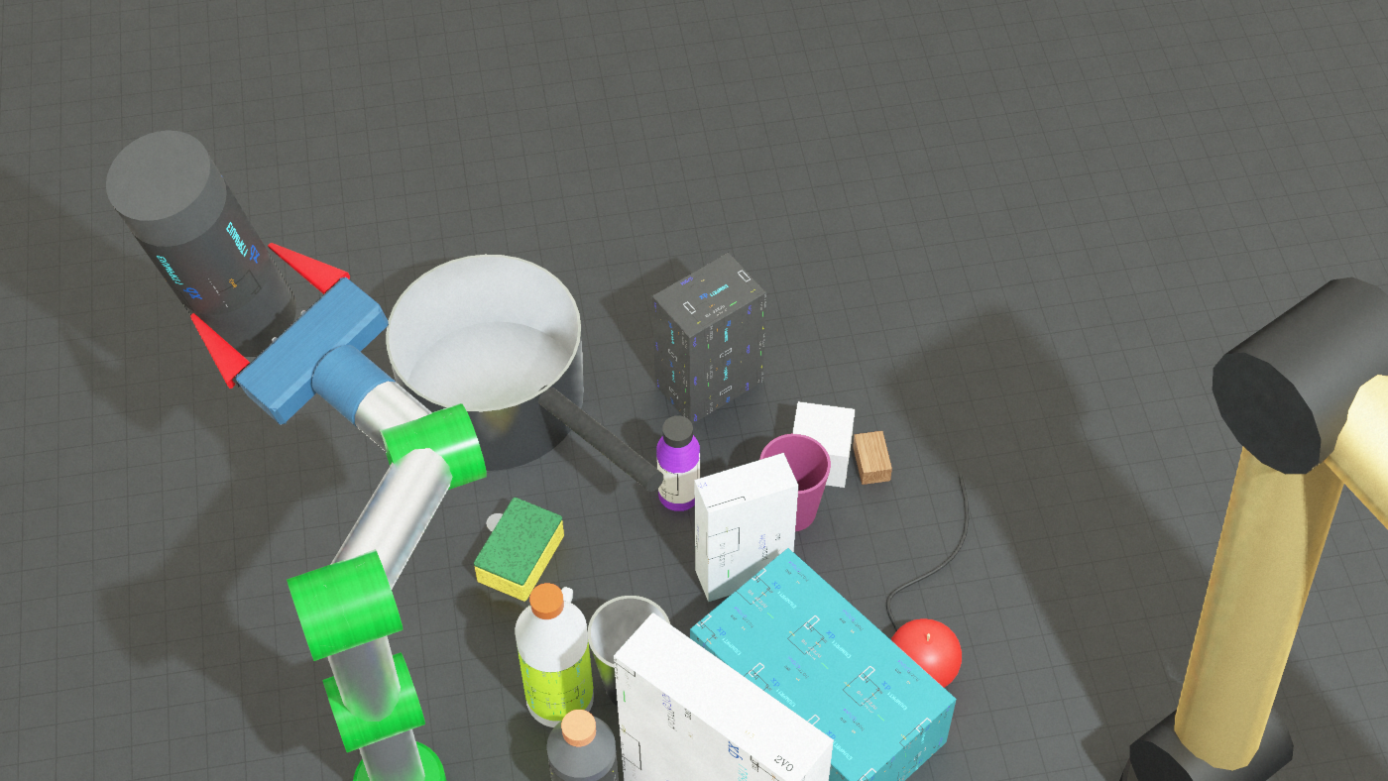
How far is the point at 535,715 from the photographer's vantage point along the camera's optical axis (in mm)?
1934

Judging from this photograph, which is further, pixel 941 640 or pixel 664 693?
pixel 941 640

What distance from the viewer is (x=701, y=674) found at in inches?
65.65

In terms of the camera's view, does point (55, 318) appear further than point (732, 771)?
Yes

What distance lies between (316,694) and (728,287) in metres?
0.57

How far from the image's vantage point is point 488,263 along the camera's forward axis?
6.983 feet

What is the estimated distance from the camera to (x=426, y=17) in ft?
8.14

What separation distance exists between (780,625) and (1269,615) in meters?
0.50

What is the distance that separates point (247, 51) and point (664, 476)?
0.83 m

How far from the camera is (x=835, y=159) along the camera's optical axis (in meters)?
2.35

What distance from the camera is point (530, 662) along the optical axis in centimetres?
183.6

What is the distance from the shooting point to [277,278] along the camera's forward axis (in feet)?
5.89

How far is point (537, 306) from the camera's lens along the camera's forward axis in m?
2.17

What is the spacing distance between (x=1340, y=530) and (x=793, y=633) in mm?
599

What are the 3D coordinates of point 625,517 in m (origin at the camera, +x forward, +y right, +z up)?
(2.071, -0.071, -0.131)

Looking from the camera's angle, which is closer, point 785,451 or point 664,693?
point 664,693

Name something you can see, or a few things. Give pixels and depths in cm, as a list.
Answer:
- pot (502, 359): 218.1 cm
- sponge (519, 548): 200.8 cm

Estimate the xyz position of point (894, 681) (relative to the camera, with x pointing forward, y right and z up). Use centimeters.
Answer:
(185.9, 18.5, -26.9)
